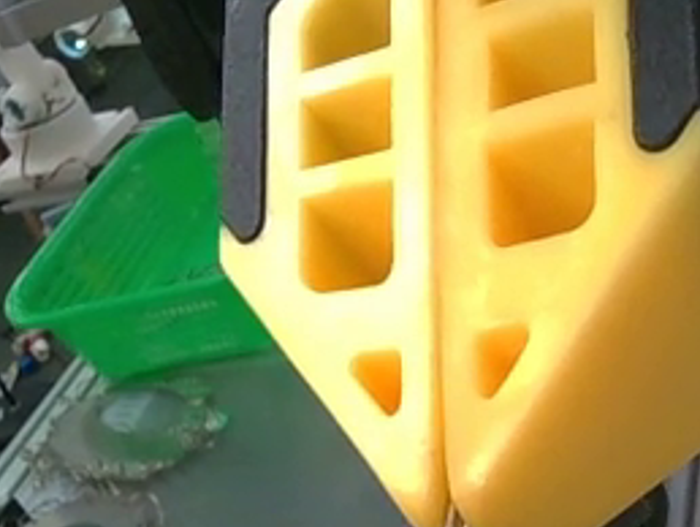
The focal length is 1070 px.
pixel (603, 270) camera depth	8.4 centimetres.
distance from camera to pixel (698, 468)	62.3 centimetres.
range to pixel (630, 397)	8.8 centimetres.
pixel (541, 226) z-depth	9.8 centimetres.
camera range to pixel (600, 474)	9.0 centimetres.
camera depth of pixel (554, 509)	8.9 centimetres.
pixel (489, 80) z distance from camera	9.7 centimetres.
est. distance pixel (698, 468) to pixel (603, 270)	58.6 centimetres.
